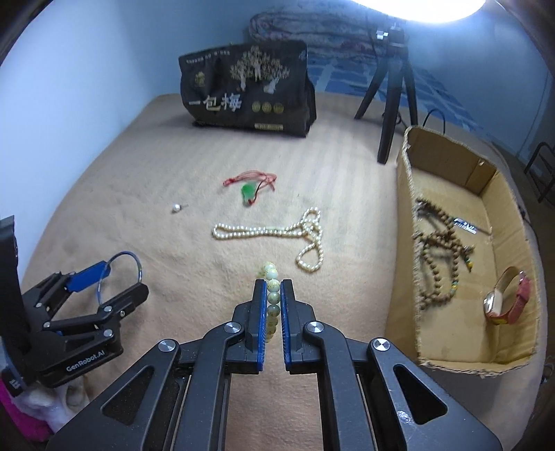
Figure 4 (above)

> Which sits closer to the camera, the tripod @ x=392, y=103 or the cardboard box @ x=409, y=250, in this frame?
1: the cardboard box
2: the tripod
1
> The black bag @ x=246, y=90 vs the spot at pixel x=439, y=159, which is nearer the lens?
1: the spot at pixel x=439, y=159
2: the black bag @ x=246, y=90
1
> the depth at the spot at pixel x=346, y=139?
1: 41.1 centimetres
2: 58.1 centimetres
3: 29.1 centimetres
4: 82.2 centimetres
3
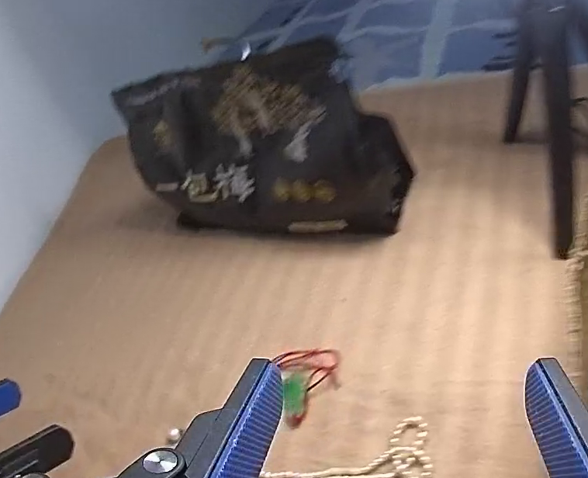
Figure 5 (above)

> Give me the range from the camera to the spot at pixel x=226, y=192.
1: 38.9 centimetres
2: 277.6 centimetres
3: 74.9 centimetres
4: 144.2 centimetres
1
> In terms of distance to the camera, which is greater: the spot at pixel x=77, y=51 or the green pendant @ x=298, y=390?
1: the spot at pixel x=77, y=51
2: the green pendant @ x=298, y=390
1
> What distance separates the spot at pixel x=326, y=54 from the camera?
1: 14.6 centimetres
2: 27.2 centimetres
2
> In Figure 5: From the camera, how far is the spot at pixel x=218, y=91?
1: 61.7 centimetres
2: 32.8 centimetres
2
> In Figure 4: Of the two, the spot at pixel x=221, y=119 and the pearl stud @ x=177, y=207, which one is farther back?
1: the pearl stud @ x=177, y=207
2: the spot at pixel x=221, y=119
2
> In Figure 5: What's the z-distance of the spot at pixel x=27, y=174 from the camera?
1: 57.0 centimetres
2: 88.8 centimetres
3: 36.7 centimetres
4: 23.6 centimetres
1
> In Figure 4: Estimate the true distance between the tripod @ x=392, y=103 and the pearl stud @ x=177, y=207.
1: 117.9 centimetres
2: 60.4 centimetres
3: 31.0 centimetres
3
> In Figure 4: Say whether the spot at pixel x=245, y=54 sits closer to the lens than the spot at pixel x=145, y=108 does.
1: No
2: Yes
2
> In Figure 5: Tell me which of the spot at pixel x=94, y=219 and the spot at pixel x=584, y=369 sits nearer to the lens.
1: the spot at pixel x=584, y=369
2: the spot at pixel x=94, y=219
1
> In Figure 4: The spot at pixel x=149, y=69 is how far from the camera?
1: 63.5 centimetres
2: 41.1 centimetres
2
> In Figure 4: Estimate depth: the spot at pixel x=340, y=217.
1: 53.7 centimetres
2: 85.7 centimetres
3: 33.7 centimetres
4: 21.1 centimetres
4
